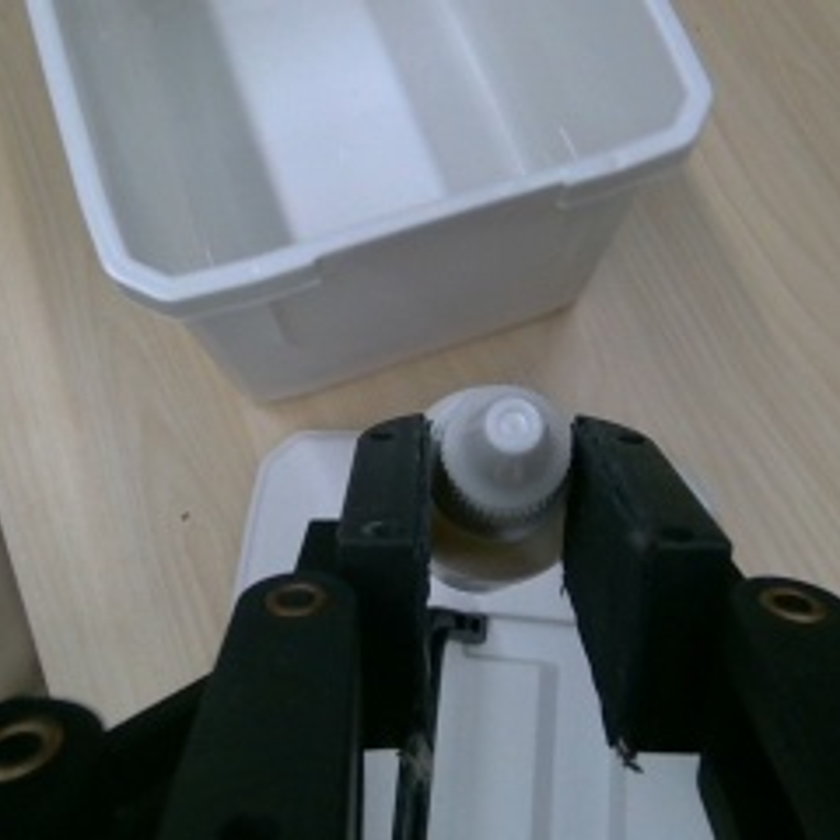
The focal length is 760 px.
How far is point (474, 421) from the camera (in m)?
0.10
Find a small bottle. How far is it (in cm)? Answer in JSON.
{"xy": [502, 432], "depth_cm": 9.5}
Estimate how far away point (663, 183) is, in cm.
36.0
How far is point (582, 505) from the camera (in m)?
0.10
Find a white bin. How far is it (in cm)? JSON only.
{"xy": [358, 166], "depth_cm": 35.4}
